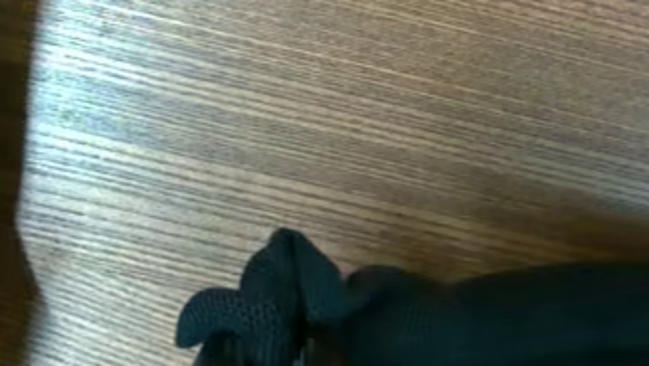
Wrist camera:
- If I'm looking through this camera, how far away is the surface at (82, 167)?
A) 16.7 cm
B) 70.7 cm
C) 34.3 cm
D) 145.5 cm
- A)
- Report the point-to-point distance between the surface at (99, 28) and the surface at (274, 183).
A) 1.5 cm
B) 6.2 cm
C) 3.0 cm
D) 12.5 cm
- B)
- In three-dimensional space, how far apart are the surface at (99, 220) and the surface at (48, 272)? Answer in cm.
- 2.0 cm.
- Camera-to-surface at (274, 183) range?
A) 11.0 cm
B) 17.1 cm
- B)
